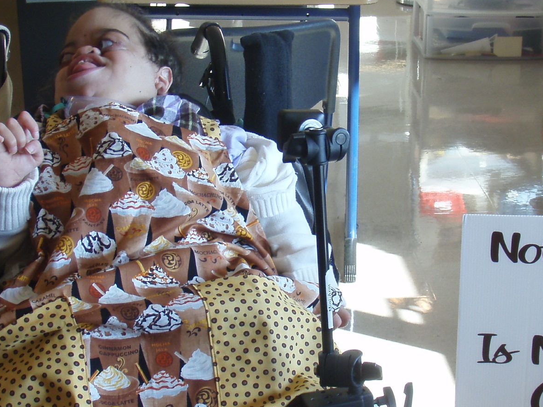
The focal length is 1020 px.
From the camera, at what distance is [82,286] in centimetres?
138

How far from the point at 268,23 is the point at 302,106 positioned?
0.48 metres

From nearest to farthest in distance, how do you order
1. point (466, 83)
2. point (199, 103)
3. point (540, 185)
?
point (199, 103)
point (540, 185)
point (466, 83)

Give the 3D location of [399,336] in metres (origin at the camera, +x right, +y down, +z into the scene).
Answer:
(0.32, 0.33, 2.52)

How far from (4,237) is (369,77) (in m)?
3.51

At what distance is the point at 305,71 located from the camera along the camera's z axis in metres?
2.59

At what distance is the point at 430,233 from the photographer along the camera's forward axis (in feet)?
10.2

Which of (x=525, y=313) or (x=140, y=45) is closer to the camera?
(x=525, y=313)

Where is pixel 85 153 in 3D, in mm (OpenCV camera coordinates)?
(-292, -79, 1604)

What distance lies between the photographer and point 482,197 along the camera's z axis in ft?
11.1

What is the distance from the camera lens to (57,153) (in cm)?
163

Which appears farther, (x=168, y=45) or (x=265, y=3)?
(x=265, y=3)

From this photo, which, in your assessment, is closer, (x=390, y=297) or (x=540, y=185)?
(x=390, y=297)

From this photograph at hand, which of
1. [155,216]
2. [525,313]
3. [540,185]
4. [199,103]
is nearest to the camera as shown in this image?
[525,313]

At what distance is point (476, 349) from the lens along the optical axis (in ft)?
4.25

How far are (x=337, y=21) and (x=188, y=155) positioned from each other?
4.24 feet

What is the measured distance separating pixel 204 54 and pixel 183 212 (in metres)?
0.83

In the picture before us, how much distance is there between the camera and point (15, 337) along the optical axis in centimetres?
131

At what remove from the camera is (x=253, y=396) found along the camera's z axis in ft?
4.35

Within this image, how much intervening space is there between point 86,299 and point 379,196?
7.00 feet

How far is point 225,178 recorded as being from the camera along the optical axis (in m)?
1.66

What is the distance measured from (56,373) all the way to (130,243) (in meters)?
0.27

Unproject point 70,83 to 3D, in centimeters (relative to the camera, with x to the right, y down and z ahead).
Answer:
(-33, -20, 169)
